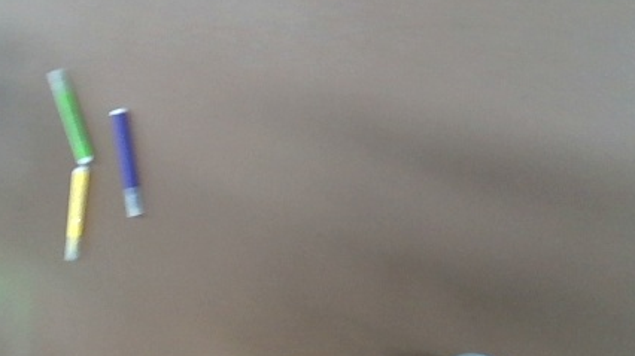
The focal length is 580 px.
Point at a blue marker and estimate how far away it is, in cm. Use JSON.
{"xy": [119, 116], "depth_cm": 70.6}
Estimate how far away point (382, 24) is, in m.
0.511
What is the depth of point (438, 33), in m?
0.485
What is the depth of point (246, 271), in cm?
63.3
